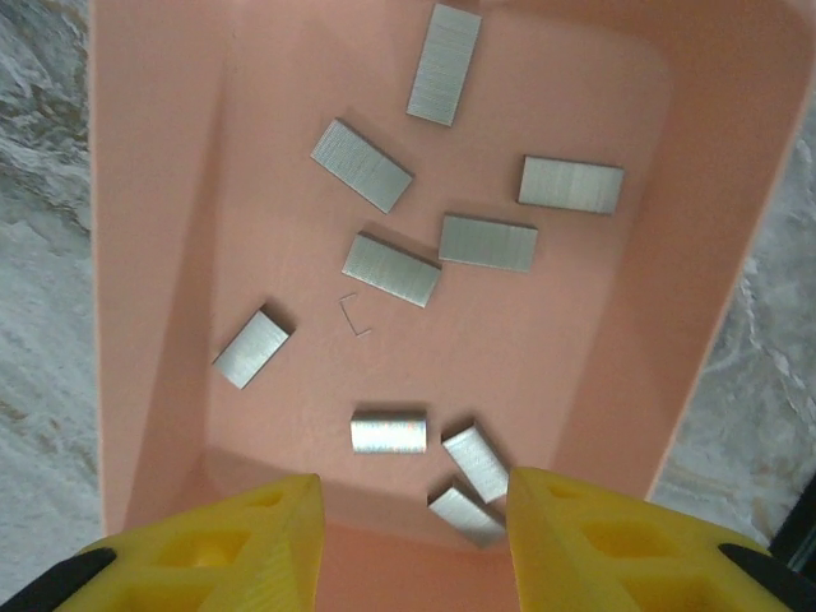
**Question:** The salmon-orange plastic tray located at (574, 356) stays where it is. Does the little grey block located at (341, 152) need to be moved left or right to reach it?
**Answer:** right

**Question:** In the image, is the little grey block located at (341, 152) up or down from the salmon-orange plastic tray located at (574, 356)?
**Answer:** up

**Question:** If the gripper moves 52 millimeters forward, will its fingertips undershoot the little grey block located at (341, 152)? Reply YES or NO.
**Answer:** YES

